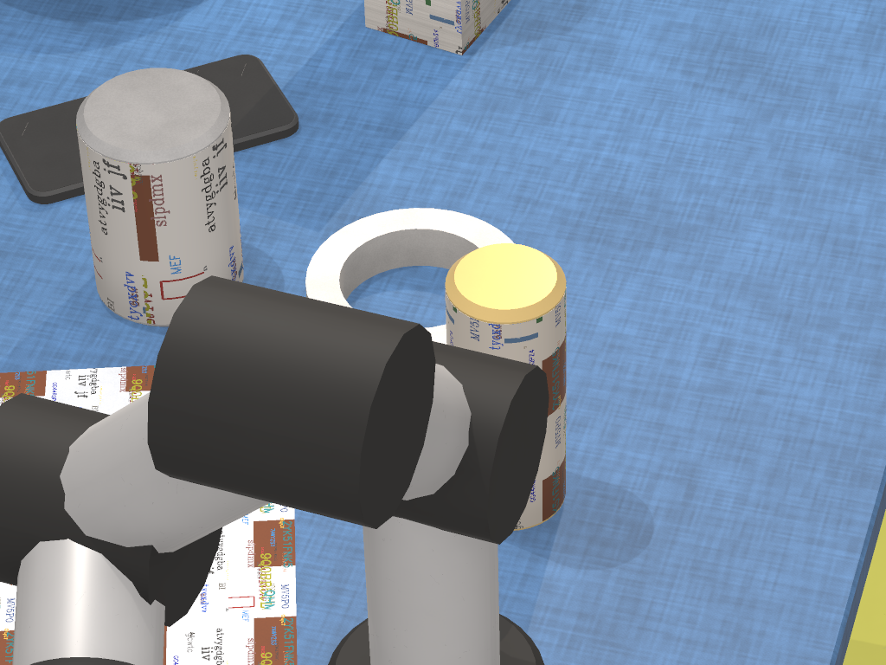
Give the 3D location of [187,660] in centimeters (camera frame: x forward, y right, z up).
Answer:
(140.5, -11.3, -14.5)

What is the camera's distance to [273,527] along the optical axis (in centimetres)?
146.7

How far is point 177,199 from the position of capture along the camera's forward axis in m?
1.520

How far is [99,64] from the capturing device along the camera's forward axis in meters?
1.742

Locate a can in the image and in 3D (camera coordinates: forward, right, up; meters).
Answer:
(158, 190), at (1.514, -0.135, 0.068)

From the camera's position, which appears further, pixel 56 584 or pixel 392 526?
pixel 392 526

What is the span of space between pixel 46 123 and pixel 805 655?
0.534 m

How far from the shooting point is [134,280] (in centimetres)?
155.4

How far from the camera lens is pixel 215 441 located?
1.072m

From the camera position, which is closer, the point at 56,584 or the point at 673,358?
the point at 56,584

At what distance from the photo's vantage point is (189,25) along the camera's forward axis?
1768 millimetres

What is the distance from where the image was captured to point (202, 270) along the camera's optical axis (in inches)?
61.19

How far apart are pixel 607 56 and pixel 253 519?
39.8 centimetres

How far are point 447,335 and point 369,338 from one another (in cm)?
33.9

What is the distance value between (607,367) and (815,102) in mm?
241

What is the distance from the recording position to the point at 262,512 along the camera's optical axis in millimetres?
1475

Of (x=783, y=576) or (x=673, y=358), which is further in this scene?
(x=673, y=358)

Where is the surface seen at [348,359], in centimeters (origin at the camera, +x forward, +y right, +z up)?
(106.0, -3.2, -0.9)
